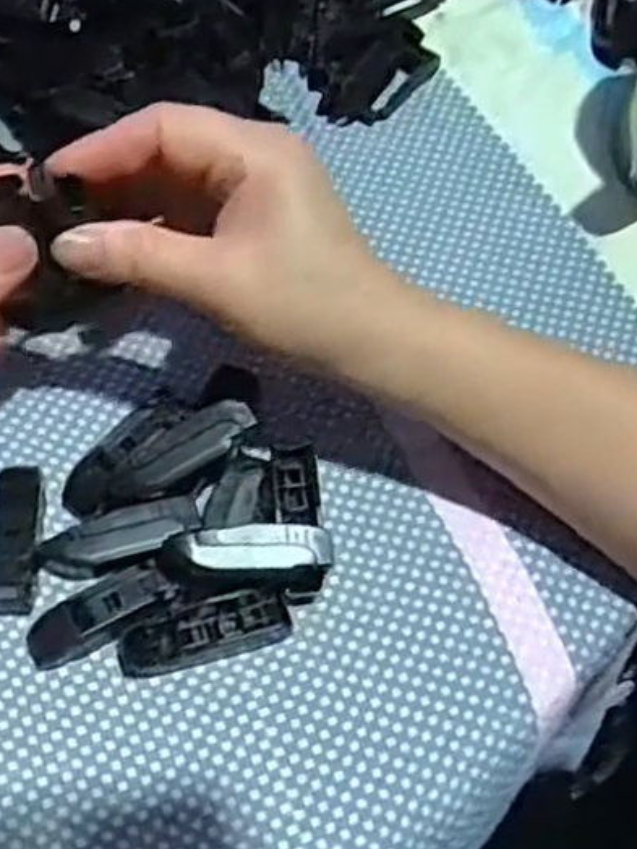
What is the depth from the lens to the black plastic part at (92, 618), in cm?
33.4
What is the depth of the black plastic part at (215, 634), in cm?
33.4
